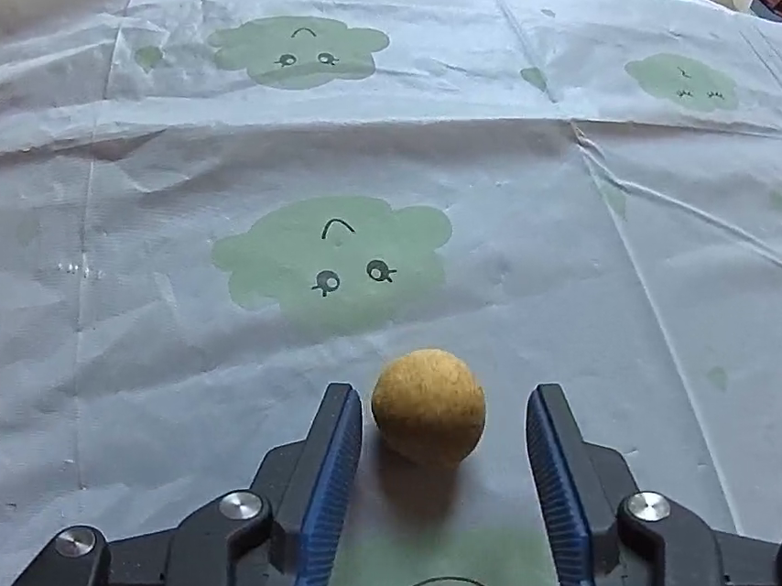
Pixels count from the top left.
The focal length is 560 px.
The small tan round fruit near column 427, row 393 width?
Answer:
A grasp on the small tan round fruit near column 427, row 393 requires a jaw opening of about 0.025 meters.
